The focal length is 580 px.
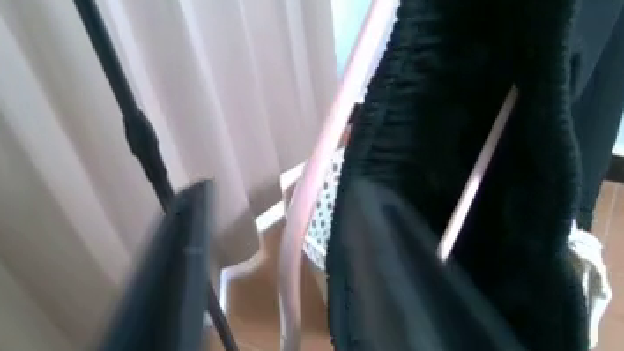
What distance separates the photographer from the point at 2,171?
72.6 cm

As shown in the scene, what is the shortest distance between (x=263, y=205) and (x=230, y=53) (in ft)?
1.350

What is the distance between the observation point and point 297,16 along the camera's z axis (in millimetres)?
1237

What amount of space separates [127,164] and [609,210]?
1.269 meters

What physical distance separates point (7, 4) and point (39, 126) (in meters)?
0.168

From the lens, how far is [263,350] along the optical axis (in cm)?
133.7

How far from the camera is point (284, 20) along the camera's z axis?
1.202 meters

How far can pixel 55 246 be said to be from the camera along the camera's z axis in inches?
33.20

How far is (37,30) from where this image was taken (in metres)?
0.699

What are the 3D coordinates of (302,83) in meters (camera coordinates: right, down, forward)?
(-0.028, -0.210, 1.349)

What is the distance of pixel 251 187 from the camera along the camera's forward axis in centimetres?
129.1

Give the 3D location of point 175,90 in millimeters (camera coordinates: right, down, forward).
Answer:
(-236, -144, 970)

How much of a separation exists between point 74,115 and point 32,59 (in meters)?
0.108

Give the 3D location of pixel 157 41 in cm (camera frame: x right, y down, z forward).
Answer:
(-24.8, -21.3, 90.5)

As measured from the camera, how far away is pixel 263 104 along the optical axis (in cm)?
123.2

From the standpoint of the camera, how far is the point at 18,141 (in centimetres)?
73.6

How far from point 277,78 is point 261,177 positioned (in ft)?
0.739
